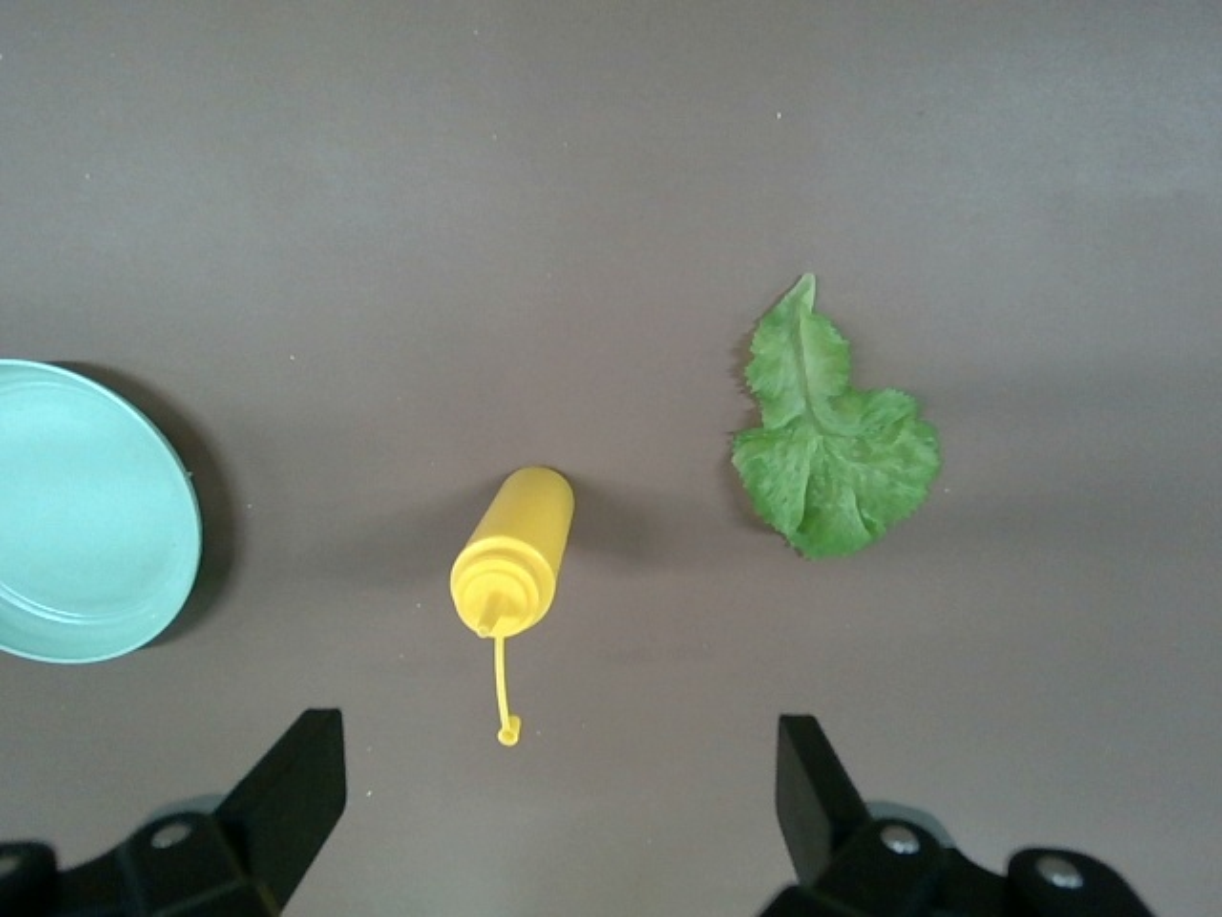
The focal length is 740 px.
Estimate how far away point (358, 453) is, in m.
0.466
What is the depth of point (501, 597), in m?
0.324
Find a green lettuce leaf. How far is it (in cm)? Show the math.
Pixel: (837, 463)
Edge pixels: (750, 352), (892, 525)
Size in the image = √((892 - 750)² + (525 - 352)²) = 224 px
Physical size ≈ 14.3 cm
Depth = focal length × physical size / size in the image = 740 × 14.3 / 224 = 47.2 cm
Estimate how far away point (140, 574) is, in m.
0.484
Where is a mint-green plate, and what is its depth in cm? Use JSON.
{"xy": [100, 511], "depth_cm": 47.3}
